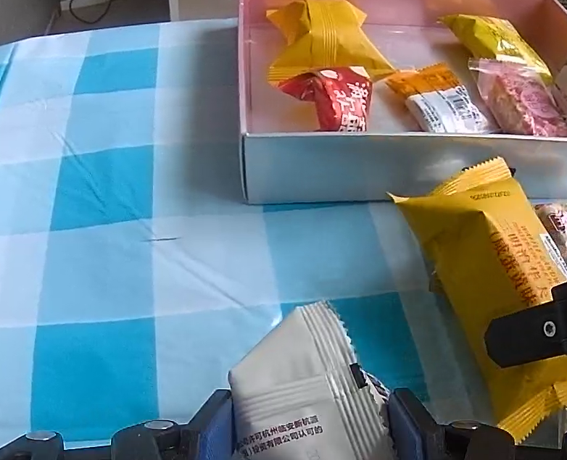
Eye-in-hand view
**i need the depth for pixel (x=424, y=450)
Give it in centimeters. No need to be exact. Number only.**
9

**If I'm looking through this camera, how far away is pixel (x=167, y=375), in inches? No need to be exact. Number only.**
8

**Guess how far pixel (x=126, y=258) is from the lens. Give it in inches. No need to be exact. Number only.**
10

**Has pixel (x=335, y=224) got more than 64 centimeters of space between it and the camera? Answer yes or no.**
no

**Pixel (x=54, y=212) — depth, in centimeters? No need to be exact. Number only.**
27

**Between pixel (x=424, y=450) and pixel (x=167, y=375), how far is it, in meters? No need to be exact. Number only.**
0.14

